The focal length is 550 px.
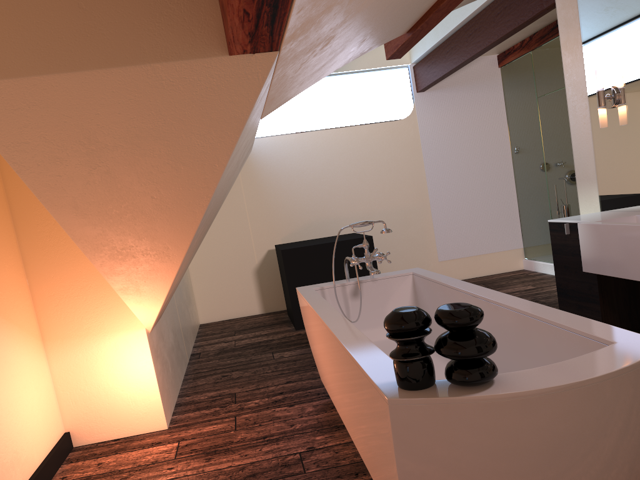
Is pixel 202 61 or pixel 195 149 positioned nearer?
pixel 202 61

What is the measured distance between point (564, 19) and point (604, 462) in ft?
9.93

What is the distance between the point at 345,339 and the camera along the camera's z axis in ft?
6.66

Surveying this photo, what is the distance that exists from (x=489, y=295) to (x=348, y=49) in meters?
1.24

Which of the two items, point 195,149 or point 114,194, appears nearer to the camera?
point 195,149

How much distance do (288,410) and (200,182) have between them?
176cm

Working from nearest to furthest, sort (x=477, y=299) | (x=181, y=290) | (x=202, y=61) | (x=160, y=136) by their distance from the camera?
1. (x=202, y=61)
2. (x=160, y=136)
3. (x=477, y=299)
4. (x=181, y=290)

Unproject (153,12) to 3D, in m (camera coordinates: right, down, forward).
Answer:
(-0.41, -0.61, 1.36)

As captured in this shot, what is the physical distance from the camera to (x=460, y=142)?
6391mm

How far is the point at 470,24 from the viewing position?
15.6 feet

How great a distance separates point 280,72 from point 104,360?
207cm

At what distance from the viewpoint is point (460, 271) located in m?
6.53

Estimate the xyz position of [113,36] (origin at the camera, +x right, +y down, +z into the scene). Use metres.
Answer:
(-0.50, -0.55, 1.35)

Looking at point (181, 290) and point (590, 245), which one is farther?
point (181, 290)

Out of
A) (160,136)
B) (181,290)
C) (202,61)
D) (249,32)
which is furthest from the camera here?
(181,290)

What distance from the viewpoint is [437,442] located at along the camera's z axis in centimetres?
141

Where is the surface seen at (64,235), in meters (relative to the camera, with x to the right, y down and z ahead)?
(-1.37, -0.14, 2.97)

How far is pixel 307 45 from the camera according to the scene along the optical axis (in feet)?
5.42

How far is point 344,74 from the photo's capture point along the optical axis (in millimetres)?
6168

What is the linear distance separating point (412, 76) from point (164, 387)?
4555mm

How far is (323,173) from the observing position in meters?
6.18

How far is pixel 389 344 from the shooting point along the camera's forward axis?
3196 millimetres

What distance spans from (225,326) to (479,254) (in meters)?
3.06
